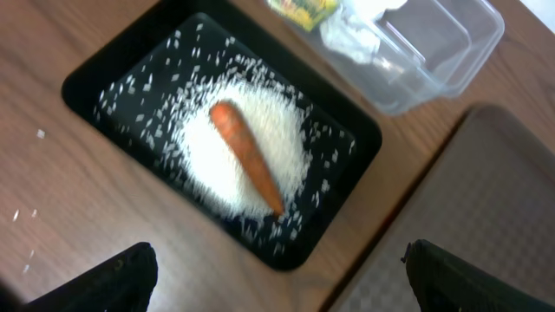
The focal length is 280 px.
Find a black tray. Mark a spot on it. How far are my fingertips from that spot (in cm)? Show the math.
Where the fingertips would meet: at (276, 256), depth ≈ 9.5 cm
Black tray: at (118, 60), depth ≈ 28.4 cm
Ahead = object depth - fingertip depth = 28.4 - 9.5 = 18.9 cm
Right of the fingertips ≈ -16.3 cm
Down from the fingertips ≈ -13.2 cm
Straight-line distance = √(ahead² + right² + down²) = √(18.9² + (-16.3)² + (-13.2)²) = 28.2 cm
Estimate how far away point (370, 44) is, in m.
0.28
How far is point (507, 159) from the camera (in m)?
0.38
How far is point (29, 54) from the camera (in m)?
0.28
